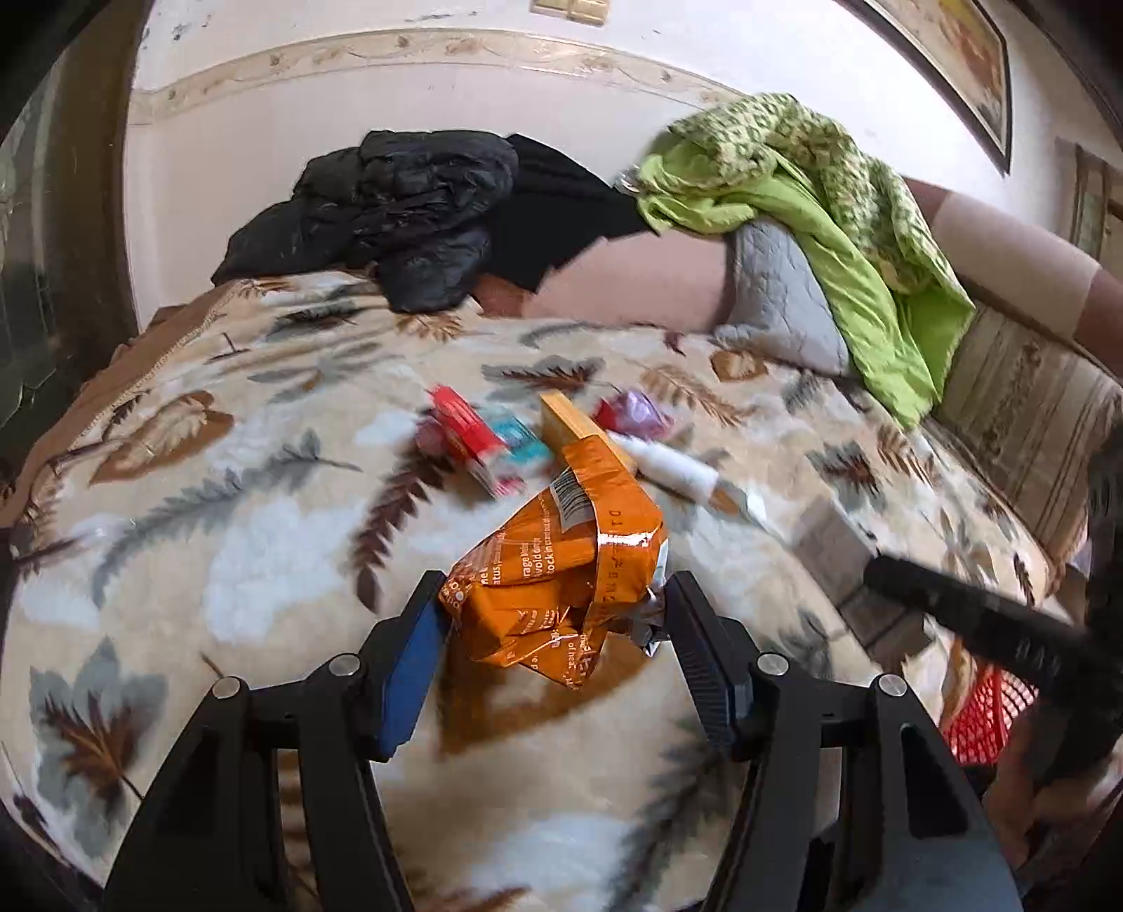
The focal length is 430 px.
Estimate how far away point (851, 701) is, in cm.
6.2
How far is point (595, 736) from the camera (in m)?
0.176
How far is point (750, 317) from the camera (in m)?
0.675
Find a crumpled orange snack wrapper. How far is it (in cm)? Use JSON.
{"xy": [554, 569], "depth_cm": 10.3}
